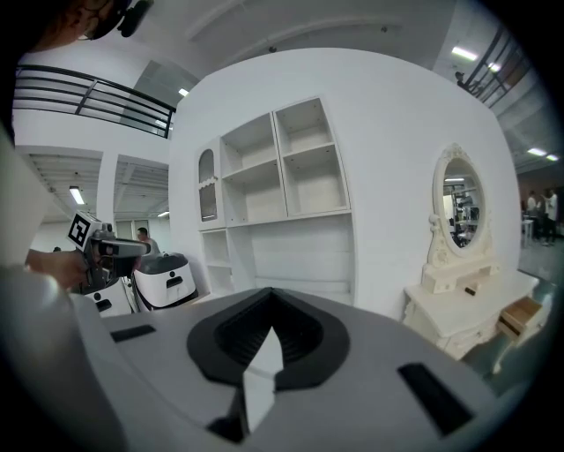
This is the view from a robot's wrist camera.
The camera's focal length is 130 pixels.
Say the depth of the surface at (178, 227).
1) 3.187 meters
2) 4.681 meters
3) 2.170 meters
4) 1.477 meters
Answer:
4
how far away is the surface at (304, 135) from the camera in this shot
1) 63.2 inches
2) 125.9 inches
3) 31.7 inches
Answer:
3
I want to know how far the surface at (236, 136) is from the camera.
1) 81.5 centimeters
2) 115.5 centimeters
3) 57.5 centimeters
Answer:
1
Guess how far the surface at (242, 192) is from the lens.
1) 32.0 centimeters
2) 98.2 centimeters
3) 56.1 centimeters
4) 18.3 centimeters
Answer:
2
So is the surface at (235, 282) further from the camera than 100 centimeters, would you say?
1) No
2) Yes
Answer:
1
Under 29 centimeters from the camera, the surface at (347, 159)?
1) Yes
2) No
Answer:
2
